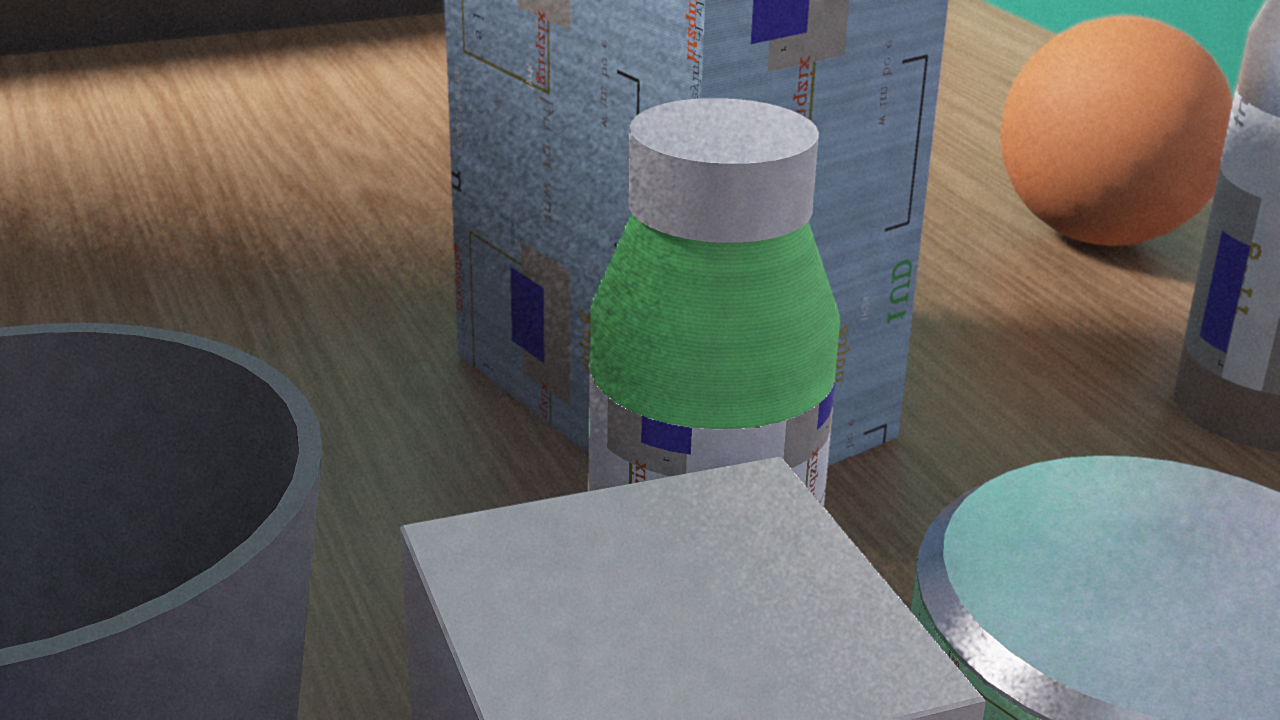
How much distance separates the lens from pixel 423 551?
0.736 ft

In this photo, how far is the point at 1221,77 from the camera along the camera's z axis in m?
0.447

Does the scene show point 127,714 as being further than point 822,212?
No

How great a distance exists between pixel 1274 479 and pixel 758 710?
0.211 metres

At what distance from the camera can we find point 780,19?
0.297 m

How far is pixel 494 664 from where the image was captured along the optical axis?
7.99 inches

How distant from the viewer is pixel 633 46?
30.6 centimetres

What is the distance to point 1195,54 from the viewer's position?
44.3 centimetres

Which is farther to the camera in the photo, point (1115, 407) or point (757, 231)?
point (1115, 407)

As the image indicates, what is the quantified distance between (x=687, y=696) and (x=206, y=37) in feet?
1.667

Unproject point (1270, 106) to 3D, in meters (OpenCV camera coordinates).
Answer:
(0.137, -0.055, 0.344)

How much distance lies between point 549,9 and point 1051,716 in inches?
6.82

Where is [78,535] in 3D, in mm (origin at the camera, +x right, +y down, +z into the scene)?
(-88, 27, 247)

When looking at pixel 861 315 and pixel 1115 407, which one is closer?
pixel 861 315

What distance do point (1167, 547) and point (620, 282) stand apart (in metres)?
0.107

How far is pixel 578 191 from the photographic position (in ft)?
1.103

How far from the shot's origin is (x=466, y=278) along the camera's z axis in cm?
38.9

